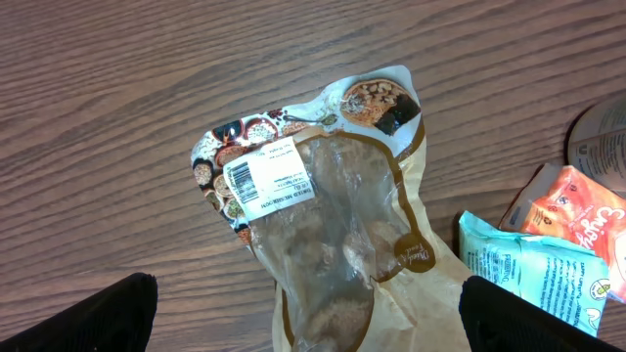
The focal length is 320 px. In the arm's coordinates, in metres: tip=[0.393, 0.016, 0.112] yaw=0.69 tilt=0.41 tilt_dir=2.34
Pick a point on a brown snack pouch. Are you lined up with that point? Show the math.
Brown snack pouch: pixel (344, 220)
Where the gripper would land: (315, 230)
Error right in the picture ≈ 0.016 m
Error up in the picture ≈ 0.006 m
Picture right, in the arm's axes = (cos(yaw), sin(yaw)) = (cos(0.69), sin(0.69)) = (0.771, 0.637)
Picture up, in the arm's axes = (-sin(yaw), cos(yaw)) = (-0.637, 0.771)
Move = error right × picture right + error up × picture up = 0.016 × (0.771, 0.637) + 0.006 × (-0.637, 0.771) = (0.009, 0.015) m
Target = tip + move = (0.393, 0.016) + (0.009, 0.015) = (0.402, 0.031) m
Distance to move = √(0.009² + 0.015²) = 0.017 m
Lined up (within 0.02 m)? 0.017 < 0.02, so yes
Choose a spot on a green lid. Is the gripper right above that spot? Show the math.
Green lid: pixel (602, 137)
Where the gripper would land: (315, 230)
Error right in the picture ≈ 0.161 m
Error up in the picture ≈ 0.055 m
Picture right, in the arm's axes = (cos(yaw), sin(yaw)) = (cos(0.69), sin(0.69)) = (0.771, 0.637)
Picture up, in the arm's axes = (-sin(yaw), cos(yaw)) = (-0.637, 0.771)
Move = error right × picture right + error up × picture up = 0.161 × (0.771, 0.637) + 0.055 × (-0.637, 0.771) = (0.089, 0.145) m
Target = tip + move = (0.393, 0.016) + (0.089, 0.145) = (0.482, 0.161) m
Distance to move = √(0.089² + 0.145²) = 0.170 m
Lined up (within 0.02 m)? 0.170 ≥ 0.02, so no
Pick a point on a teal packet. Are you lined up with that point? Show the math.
Teal packet: pixel (517, 274)
Where the gripper would land: (315, 230)
Error right in the picture ≈ 0.111 m
Error up in the picture ≈ -0.021 m
Picture right, in the arm's axes = (cos(yaw), sin(yaw)) = (cos(0.69), sin(0.69)) = (0.771, 0.637)
Picture up, in the arm's axes = (-sin(yaw), cos(yaw)) = (-0.637, 0.771)
Move = error right × picture right + error up × picture up = 0.111 × (0.771, 0.637) + (-0.021) × (-0.637, 0.771) = (0.099, 0.055) m
Target = tip + move = (0.393, 0.016) + (0.099, 0.055) = (0.492, 0.071) m
Distance to move = √(0.099² + 0.055²) = 0.113 m
Lined up (within 0.02 m)? 0.113 ≥ 0.02, so no
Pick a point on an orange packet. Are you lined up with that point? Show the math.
Orange packet: pixel (577, 220)
Where the gripper would land: (315, 230)
Error right in the picture ≈ 0.148 m
Error up in the picture ≈ 0.008 m
Picture right, in the arm's axes = (cos(yaw), sin(yaw)) = (cos(0.69), sin(0.69)) = (0.771, 0.637)
Picture up, in the arm's axes = (-sin(yaw), cos(yaw)) = (-0.637, 0.771)
Move = error right × picture right + error up × picture up = 0.148 × (0.771, 0.637) + 0.008 × (-0.637, 0.771) = (0.109, 0.100) m
Target = tip + move = (0.393, 0.016) + (0.109, 0.100) = (0.502, 0.116) m
Distance to move = √(0.109² + 0.100²) = 0.148 m
Lined up (within 0.02 m)? 0.148 ≥ 0.02, so no
